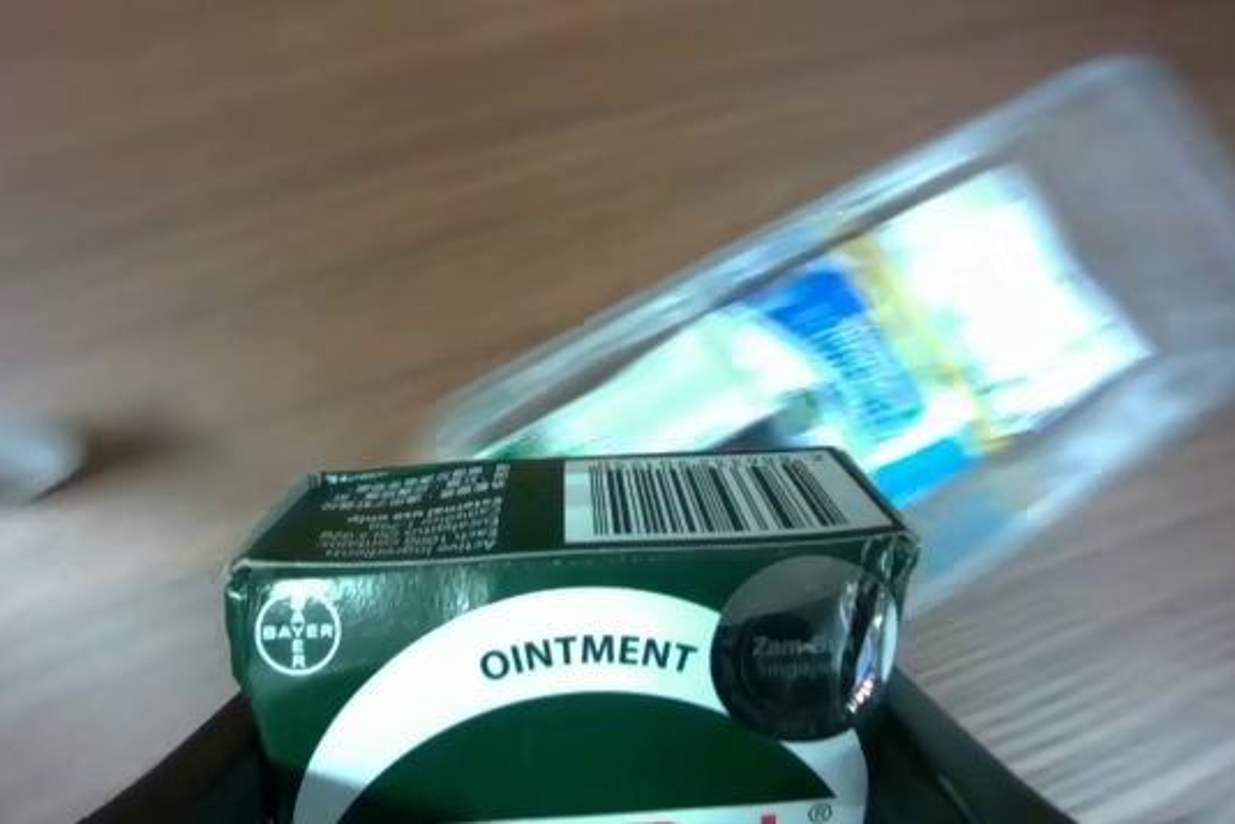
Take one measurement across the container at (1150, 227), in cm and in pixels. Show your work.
Physical size ≈ 19.0 cm
Opposite edges: (784, 219), (973, 573)
Apparent size = √((973 − 784)² + (573 − 219)²) = 401 px
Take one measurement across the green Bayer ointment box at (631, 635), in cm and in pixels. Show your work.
Physical size ≈ 6.1 cm
Opposite edges: (229, 635), (894, 635)
Apparent size = 894 − 229 = 665 px
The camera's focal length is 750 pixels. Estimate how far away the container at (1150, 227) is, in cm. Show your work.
Distance from the camera = focal length × physical size / apparent size = 750 × 19.0 / 401 = 35.5 cm
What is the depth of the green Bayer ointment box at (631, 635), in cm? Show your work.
Distance from the camera = focal length × physical size / apparent size = 750 × 6.1 / 665 = 6.9 cm
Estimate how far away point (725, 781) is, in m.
0.071
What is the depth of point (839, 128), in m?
0.381
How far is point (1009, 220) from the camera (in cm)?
33.3
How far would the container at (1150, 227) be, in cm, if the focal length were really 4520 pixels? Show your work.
Distance from the camera = focal length × physical size / apparent size = 4520 × 19.0 / 401 = 214.2 cm
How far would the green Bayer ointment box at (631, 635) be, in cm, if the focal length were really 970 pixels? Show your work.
Distance from the camera = focal length × physical size / apparent size = 970 × 6.1 / 665 = 8.9 cm
